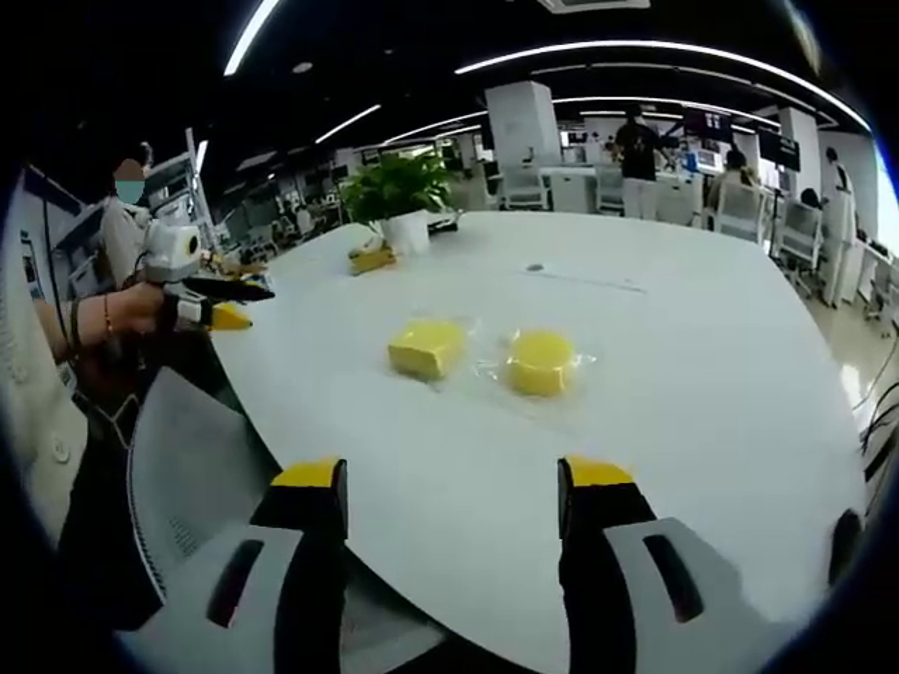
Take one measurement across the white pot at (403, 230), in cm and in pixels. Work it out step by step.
Real span ≈ 13.3 cm
Edge pixels: (387, 241), (428, 230)
Span in pixels = sqrt((428 - 387)^2 + (241 - 230)^2) = 42 px
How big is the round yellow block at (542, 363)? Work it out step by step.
Real span ≈ 7.1 cm
Edge pixels: (510, 360), (572, 366)
Span in pixels = sqrt((572 - 510)^2 + (366 - 360)^2) = 62 px
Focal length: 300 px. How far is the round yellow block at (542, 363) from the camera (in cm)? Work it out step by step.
Depth = focal length * real span / span in pixels = 300 * 7.1 / 62 = 34.4 cm
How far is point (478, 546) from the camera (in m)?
0.20
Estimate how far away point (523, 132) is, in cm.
449.4
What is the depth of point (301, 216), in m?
5.06
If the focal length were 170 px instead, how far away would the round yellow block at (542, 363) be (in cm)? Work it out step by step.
Depth = focal length * real span / span in pixels = 170 * 7.1 / 62 = 19.5 cm
